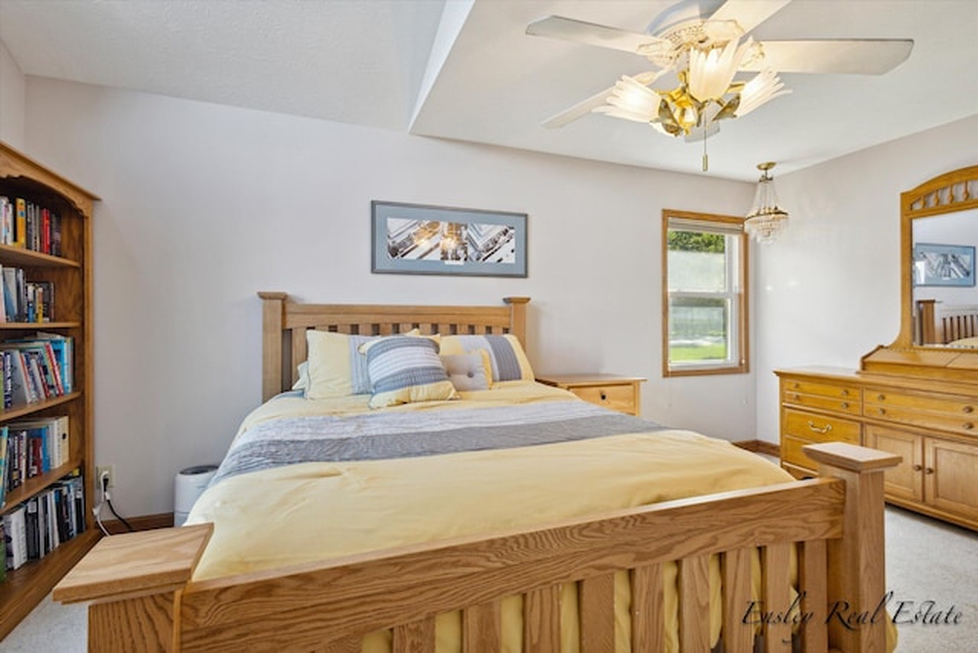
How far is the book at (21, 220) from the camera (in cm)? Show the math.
Edges: (20, 198), (20, 247)
True size ≈ 21.2 cm
Apparent size = 247 − 198 = 49 px
Focal length ≈ 480 px
Depth = focal length × true size / apparent size = 480 × 21.2 / 49 = 207.7 cm
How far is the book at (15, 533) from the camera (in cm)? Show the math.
Edges: (14, 510), (17, 569)
True size ≈ 24.3 cm
Apparent size = √((17 − 14)² + (569 − 510)²) = 59 px
Depth = focal length × true size / apparent size = 480 × 24.3 / 59 = 197.7 cm
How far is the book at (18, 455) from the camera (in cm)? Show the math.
Edges: (14, 427), (12, 489)
True size ≈ 26.0 cm
Apparent size = √((14 − 12)² + (489 − 427)²) = 62 px
Depth = focal length × true size / apparent size = 480 × 26.0 / 62 = 201.3 cm
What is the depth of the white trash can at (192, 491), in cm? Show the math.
Edges: (214, 464), (174, 526)
True size ≈ 37.2 cm
Apparent size = √((214 − 174)² + (526 − 464)²) = 74 px
Depth = focal length × true size / apparent size = 480 × 37.2 / 74 = 241.3 cm
